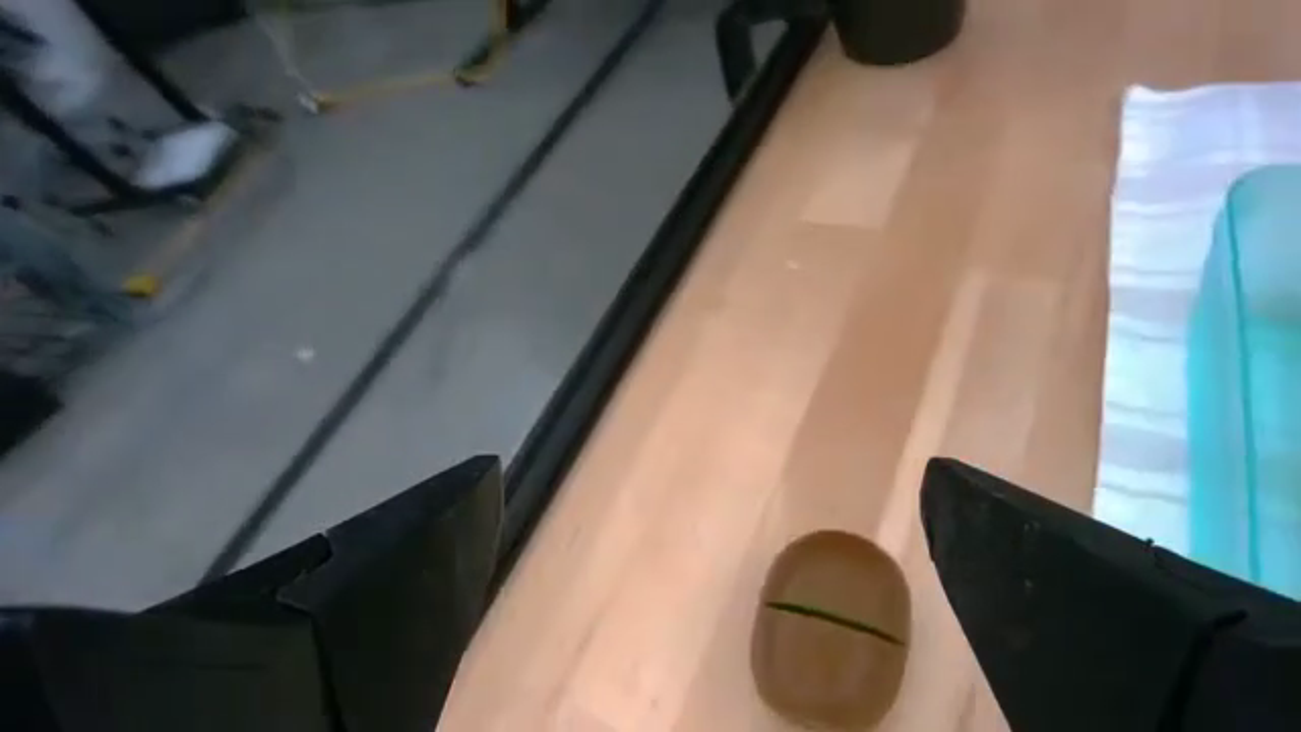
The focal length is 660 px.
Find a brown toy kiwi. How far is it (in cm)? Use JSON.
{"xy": [828, 643], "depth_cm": 20.4}
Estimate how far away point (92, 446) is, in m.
1.73
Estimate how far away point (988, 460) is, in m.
0.27
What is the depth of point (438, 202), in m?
1.99
